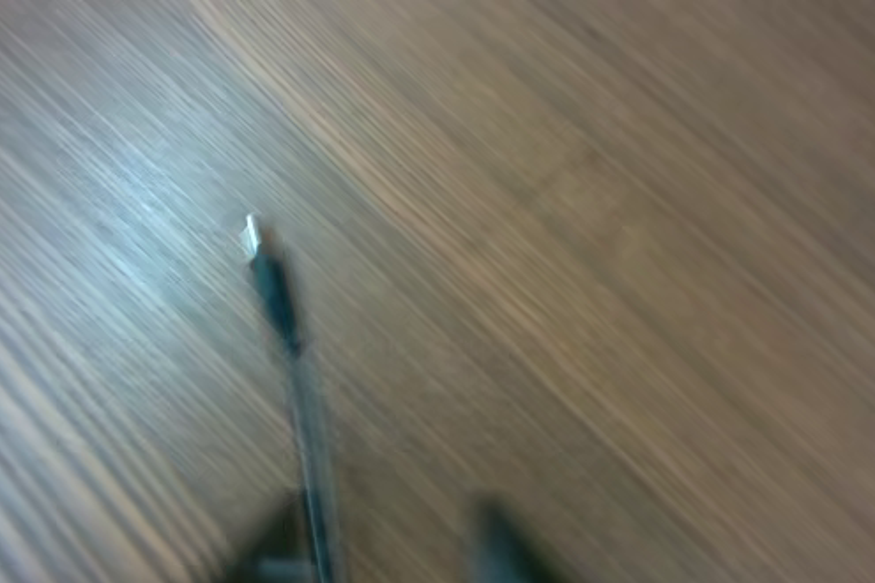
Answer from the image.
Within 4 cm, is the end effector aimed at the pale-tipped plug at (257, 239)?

nope

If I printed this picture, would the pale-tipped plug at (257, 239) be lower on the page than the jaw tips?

nope

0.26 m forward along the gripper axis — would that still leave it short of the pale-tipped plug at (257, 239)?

nope

